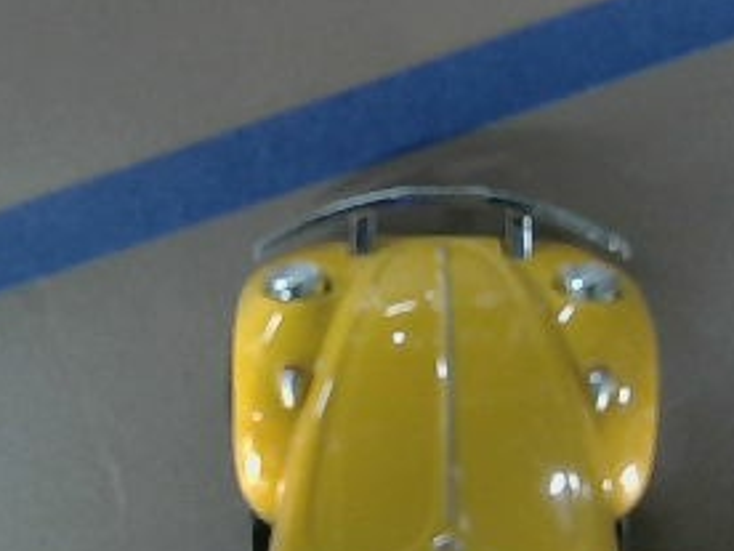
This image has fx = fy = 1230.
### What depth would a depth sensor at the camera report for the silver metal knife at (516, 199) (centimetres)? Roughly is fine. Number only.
Silver metal knife not found

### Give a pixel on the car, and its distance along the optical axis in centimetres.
(450, 459), 13 cm

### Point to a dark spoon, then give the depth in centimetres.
Dark spoon not visible

